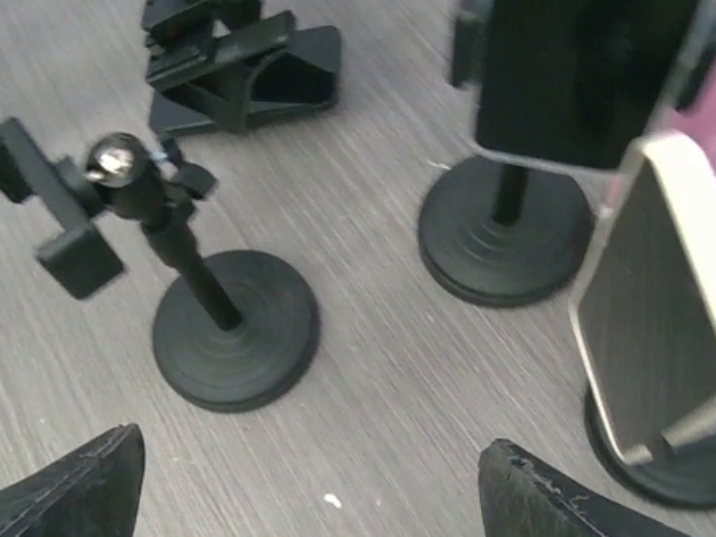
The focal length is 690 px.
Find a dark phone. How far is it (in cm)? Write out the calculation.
Pixel: (581, 40)
Edges: (481, 62), (668, 79)
Span in the image = √((668 - 481)² + (79 - 62)²) = 188 px
Actual span ≈ 6.7 cm
Distance from the camera = focal length × actual span / span in the image = 690 × 6.7 / 188 = 24.6 cm
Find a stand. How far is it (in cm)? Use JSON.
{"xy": [245, 80], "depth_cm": 43.2}
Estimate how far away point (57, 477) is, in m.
0.112
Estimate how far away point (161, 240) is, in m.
0.328
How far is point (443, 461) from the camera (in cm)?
41.6
